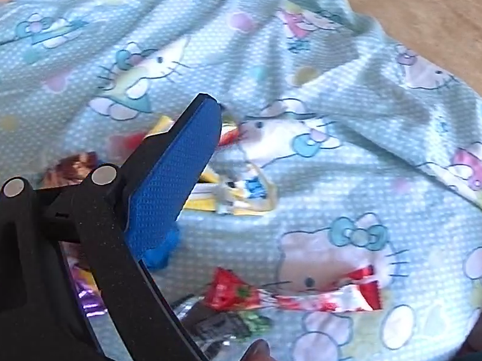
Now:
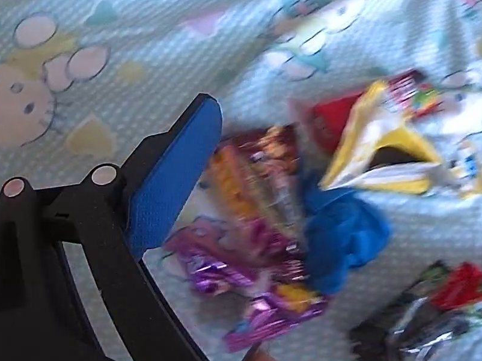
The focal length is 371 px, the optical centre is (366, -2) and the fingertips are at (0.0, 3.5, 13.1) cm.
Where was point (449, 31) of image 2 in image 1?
[269, 65]
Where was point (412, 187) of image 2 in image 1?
[202, 205]
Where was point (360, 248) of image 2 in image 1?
[153, 256]
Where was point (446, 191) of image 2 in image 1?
[232, 209]
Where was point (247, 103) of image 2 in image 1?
[76, 139]
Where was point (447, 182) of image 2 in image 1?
[227, 201]
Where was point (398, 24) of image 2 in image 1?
[220, 64]
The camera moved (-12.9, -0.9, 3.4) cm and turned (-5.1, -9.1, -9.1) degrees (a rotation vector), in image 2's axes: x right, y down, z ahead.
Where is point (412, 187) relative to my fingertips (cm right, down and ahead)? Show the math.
Match in image 1: (202, 205)
Lens distortion: too large to triangulate
Depth ≈ 20.7 cm
Right of the camera ≈ 2.8 cm
Down from the camera ≈ 11.7 cm
Offset = (right, down, depth) - fingertips = (2.8, 11.7, 20.7) - (0.0, 3.5, 13.1) = (2.8, 8.2, 7.6) cm
Between the fingers? no
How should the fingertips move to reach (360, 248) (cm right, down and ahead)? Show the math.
Match in image 1: (153, 256)
Lens distortion: too large to triangulate
Depth ≈ 16.0 cm
Right of the camera ≈ -0.3 cm
Down from the camera ≈ 13.0 cm
Offset = (right, down, depth) - fingertips = (-0.3, 13.0, 16.0) - (0.0, 3.5, 13.1) = (-0.3, 9.5, 2.9) cm
Between the fingers? no
